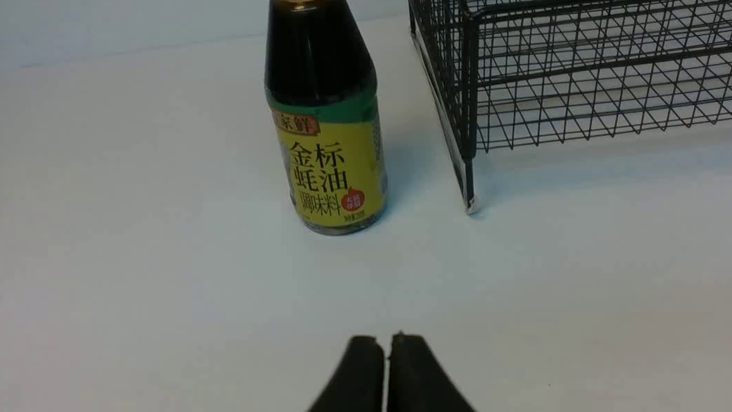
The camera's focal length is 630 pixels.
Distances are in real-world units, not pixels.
direct distance point (505, 323)–point (92, 293) = 0.217 meters
distance camera to point (408, 136) = 0.425 meters
distance from point (243, 252) to the dark-brown bottle at (324, 127) = 0.092 meters
